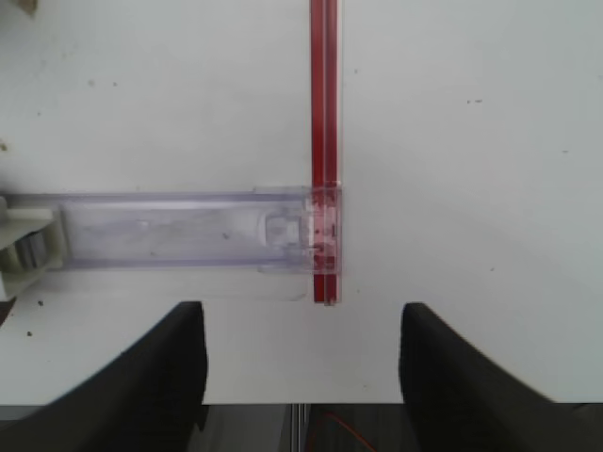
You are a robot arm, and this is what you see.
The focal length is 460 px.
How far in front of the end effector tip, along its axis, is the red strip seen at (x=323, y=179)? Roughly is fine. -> 8 centimetres.
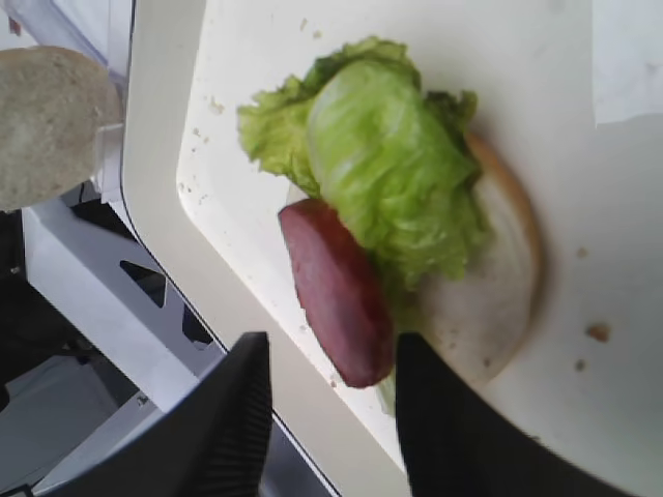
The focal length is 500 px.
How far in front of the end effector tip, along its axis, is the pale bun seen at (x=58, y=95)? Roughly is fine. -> 14 centimetres.
